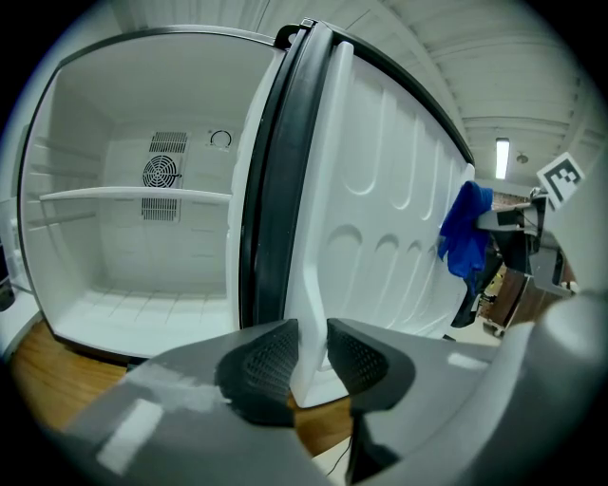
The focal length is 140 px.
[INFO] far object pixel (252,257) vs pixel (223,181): pixel (223,181)
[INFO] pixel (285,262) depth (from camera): 110mm
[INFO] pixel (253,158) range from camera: 90mm
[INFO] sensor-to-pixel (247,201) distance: 97mm
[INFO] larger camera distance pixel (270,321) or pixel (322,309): pixel (270,321)
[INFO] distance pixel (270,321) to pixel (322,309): 61mm
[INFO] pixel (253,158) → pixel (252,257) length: 73mm
